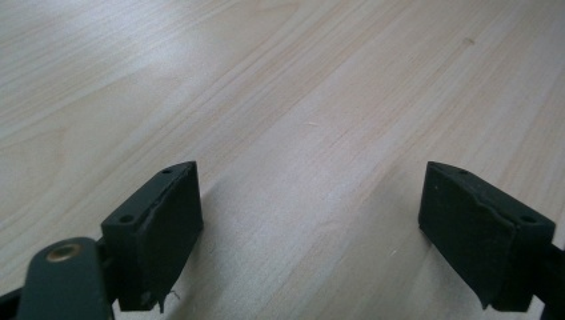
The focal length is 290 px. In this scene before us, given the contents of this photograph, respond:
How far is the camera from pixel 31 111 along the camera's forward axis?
127 millimetres

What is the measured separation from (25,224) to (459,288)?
149 millimetres

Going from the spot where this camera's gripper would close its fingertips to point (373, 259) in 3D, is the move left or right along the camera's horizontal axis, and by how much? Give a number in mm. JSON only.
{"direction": "right", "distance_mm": 20}

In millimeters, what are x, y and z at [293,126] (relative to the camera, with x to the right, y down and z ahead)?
(5, -14, 123)

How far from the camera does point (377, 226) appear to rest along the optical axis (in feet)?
0.333

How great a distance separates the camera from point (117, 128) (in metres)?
0.123

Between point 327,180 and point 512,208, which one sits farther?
point 327,180

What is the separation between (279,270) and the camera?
3.72 inches

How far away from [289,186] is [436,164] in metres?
0.050

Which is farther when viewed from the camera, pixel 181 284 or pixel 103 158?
pixel 103 158

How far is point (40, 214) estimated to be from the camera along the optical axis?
0.341 ft

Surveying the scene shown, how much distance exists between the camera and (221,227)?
0.333 ft

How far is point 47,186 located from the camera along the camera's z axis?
0.110 metres

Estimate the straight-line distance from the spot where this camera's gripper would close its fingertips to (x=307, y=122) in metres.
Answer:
0.025

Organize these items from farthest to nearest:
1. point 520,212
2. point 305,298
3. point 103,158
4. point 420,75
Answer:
point 420,75 > point 103,158 > point 305,298 > point 520,212

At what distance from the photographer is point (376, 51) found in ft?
0.478

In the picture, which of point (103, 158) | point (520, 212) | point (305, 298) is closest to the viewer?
point (520, 212)

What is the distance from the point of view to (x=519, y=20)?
0.157m

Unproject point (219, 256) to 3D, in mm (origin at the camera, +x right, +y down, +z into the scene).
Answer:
(-21, 33, 97)

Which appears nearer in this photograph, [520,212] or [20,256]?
[520,212]

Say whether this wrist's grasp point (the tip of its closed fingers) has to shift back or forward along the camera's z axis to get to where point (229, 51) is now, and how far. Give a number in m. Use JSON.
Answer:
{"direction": "forward", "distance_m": 0.033}

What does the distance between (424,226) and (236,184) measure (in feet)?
0.224

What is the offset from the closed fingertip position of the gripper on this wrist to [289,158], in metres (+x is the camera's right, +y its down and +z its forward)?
(-0.007, -0.007, 0.003)

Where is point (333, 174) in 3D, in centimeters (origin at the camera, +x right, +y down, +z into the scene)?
(2.0, 0.6, 11.1)

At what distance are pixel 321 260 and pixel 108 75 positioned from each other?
0.423ft

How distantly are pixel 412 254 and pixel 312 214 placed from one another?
3.6cm

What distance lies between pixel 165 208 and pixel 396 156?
0.088 m
